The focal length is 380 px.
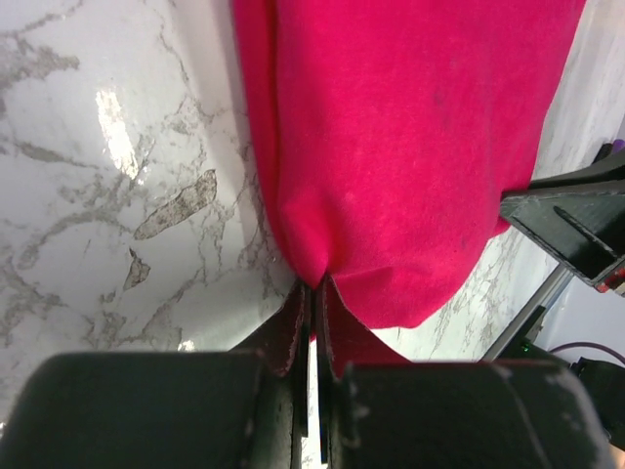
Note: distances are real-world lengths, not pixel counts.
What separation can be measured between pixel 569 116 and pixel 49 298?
0.398 metres

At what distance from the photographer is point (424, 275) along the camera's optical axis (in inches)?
7.35

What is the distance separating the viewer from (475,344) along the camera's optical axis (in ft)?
1.251

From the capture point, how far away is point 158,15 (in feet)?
0.276

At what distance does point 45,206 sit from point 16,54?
0.030m

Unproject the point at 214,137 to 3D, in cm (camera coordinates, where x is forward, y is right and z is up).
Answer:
(10.4, -2.8, 2.7)

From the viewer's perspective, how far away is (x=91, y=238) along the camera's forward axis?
0.298 feet

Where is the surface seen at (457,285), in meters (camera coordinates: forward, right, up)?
(0.214, 0.078, -0.028)

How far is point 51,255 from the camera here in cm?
8.6

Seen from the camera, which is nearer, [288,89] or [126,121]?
[126,121]

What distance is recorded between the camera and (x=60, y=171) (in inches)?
3.21

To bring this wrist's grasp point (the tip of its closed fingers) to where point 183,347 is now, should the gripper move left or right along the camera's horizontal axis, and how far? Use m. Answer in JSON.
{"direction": "left", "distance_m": 0.042}

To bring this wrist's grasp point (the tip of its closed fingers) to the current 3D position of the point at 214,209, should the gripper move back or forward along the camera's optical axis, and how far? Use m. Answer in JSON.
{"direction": "back", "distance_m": 0.037}

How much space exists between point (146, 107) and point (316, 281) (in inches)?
3.03

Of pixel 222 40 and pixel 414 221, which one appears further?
pixel 414 221

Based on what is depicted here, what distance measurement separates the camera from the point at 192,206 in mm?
107

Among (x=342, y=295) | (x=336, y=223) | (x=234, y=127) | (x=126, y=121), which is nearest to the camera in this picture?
(x=126, y=121)

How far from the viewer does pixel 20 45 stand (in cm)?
7.0

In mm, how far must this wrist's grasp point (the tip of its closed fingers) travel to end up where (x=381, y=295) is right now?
39

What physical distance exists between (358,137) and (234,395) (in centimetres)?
11.1

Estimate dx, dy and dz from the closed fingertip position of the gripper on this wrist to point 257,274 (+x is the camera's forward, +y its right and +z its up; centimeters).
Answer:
(-1.5, -1.9, 0.5)

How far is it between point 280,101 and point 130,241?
0.188 ft

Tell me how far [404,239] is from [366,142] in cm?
5.2

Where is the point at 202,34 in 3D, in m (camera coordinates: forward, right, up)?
(0.092, -0.028, 0.049)

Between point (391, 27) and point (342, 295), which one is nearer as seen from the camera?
point (391, 27)

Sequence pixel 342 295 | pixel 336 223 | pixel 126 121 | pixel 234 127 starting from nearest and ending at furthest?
pixel 126 121, pixel 234 127, pixel 336 223, pixel 342 295

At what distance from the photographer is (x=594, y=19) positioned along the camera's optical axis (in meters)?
0.290
